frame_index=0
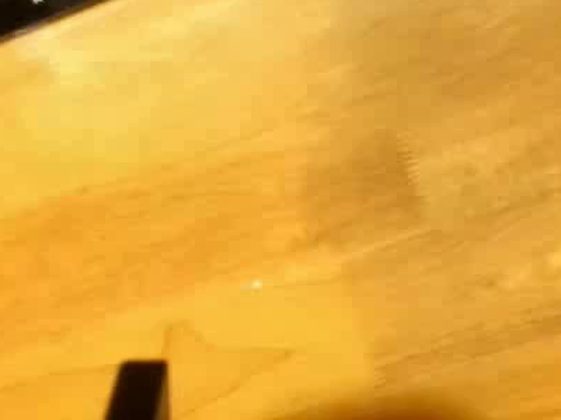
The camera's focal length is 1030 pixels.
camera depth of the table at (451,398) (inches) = 20.3
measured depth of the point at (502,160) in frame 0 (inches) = 18.1
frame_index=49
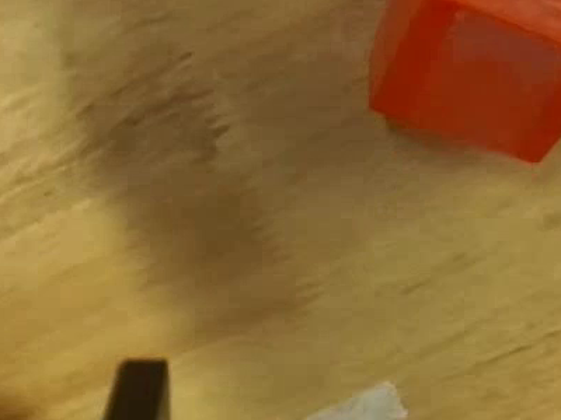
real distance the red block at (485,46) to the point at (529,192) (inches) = 2.4
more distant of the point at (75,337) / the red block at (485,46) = point at (75,337)
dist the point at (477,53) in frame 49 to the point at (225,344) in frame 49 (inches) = 4.1
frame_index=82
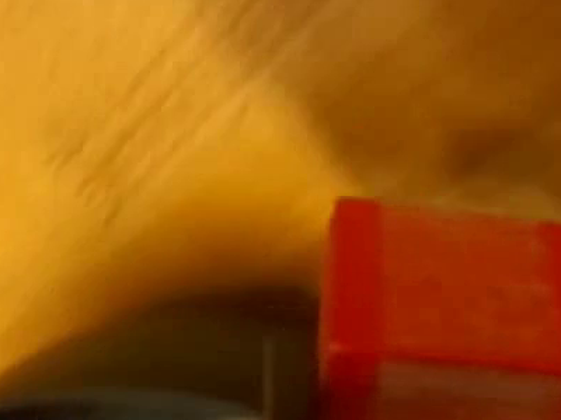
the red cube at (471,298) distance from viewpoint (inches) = 6.2
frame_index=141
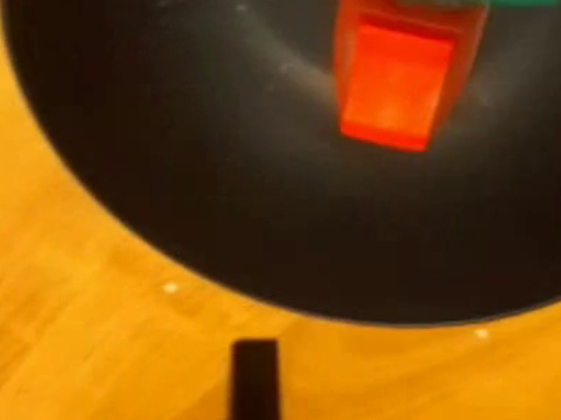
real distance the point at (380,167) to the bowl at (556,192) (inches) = 2.2
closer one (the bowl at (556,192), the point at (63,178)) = bowl at (556,192)
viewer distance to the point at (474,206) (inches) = 12.2
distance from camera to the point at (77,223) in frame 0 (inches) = 19.5
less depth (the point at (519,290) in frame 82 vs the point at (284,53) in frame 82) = point at (519,290) in frame 82
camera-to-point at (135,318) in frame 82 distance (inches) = 9.7
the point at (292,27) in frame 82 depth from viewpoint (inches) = 8.5
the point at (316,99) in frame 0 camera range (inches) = 18.0
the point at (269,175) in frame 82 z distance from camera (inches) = 9.3
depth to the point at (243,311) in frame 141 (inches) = 16.8
